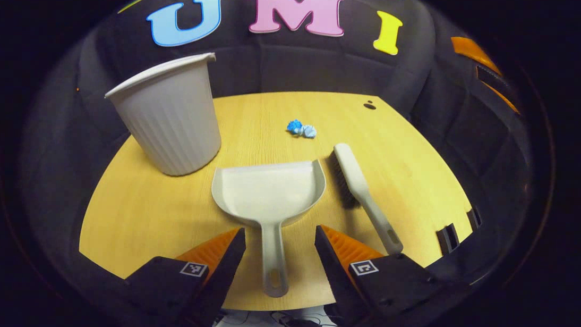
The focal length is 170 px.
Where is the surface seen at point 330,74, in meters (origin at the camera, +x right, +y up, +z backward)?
(0.154, 0.376, -0.539)

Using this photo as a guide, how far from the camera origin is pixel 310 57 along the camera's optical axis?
47.4 cm

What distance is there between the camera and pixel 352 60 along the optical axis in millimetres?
495

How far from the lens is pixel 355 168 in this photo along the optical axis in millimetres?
252

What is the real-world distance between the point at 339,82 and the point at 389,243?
0.629 meters

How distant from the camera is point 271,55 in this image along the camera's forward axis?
451 mm

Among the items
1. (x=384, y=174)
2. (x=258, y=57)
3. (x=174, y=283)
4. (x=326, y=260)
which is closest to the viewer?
(x=174, y=283)

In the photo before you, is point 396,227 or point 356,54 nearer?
point 396,227

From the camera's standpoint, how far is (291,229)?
0.745 feet

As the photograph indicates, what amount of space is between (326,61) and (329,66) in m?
0.022

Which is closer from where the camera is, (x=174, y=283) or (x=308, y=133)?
(x=174, y=283)

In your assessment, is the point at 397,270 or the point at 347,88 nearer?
the point at 397,270

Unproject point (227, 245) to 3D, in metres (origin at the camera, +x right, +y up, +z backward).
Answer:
(-0.045, -0.068, -0.104)

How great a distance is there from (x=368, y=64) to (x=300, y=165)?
0.574m

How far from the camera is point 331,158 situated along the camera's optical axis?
33.5 centimetres

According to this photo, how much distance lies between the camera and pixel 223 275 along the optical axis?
0.262ft

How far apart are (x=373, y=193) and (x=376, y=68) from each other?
58.5 cm

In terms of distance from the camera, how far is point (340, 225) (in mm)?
233

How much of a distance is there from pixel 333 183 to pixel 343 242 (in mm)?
183

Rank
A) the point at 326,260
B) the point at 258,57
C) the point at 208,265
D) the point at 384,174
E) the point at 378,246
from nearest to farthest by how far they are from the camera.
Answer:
the point at 208,265
the point at 326,260
the point at 378,246
the point at 384,174
the point at 258,57

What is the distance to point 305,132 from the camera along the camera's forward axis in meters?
0.376

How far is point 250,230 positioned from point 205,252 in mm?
138

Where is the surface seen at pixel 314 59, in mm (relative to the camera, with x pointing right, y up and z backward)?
(91, 406, -482)
